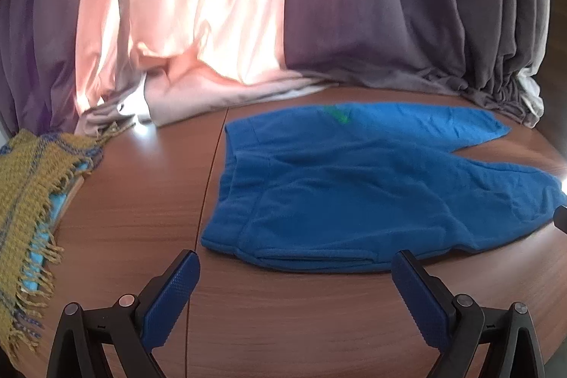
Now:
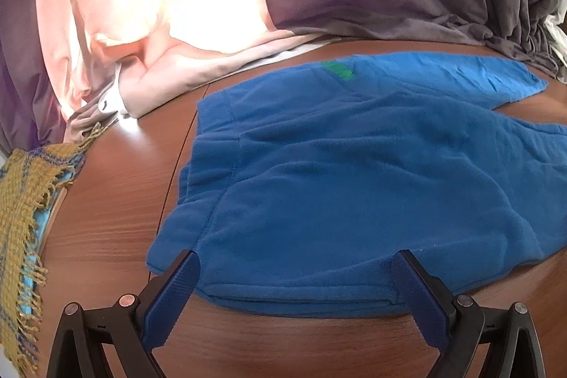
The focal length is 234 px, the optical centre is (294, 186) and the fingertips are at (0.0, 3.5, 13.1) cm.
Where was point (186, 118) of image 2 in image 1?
[212, 135]
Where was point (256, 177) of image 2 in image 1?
[285, 186]
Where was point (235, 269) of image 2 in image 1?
[275, 240]
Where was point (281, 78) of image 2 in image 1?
[293, 115]
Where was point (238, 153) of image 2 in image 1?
[269, 168]
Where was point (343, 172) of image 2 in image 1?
[341, 187]
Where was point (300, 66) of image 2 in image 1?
[307, 106]
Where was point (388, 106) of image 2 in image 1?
[373, 147]
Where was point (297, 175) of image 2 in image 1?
[312, 187]
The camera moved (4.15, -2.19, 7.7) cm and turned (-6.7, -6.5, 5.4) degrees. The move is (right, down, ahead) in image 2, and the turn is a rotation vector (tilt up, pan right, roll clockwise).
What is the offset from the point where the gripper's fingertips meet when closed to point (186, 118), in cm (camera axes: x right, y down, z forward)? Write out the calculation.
Same point in image 1: (212, 135)
Lens distortion: too large to triangulate
Estimated depth ≈ 27.5 cm
Right of the camera ≈ -14.2 cm
Down from the camera ≈ -8.9 cm
From the fingertips = (right, down, depth) - fingertips = (-14.2, -8.9, 27.5) - (0.0, 3.5, 13.1) = (-14.2, -12.4, 14.4) cm
Between the fingers? no
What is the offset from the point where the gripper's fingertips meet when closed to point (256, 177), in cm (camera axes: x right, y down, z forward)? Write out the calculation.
Same point in image 1: (285, 186)
Lens distortion: small
Corrected for the turn = (285, 186) rotated by (6.7, 6.5, -5.4) degrees = (310, 158)
Shift in x = 310 - 256 = 54 px
Pixels from centre = 310 - 294 = 16 px
Depth = (focal length * move right - pixels from centre * move ahead) / shift = (234 * 4.15 - 16 * 7.7) / 54 = (971.1 - 123.2) / 54 = 847.9 / 54 = 15.7 cm
Right of the camera = (x - centre x) * depth / focal length = (256 - 294) * 15.7 / 234 = -2.5 cm
Down from the camera = (y - centre y) * depth / focal length = (177 - 186) * 15.7 / 234 = -0.6 cm
From the fingertips = (right, down, depth) - fingertips = (-2.5, -0.6, 15.7) - (0.0, 3.5, 13.1) = (-2.5, -4.1, 2.6) cm
Between the fingers? no
